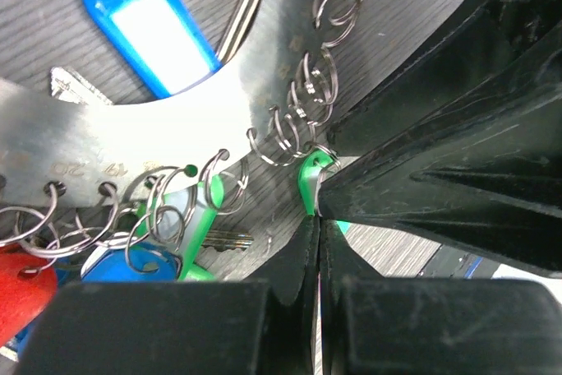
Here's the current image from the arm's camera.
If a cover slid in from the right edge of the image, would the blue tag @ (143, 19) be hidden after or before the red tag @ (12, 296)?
before

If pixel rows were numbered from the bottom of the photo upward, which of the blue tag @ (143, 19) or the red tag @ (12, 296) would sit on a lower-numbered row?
the red tag

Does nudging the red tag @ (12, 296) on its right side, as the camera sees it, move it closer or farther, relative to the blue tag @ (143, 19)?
farther

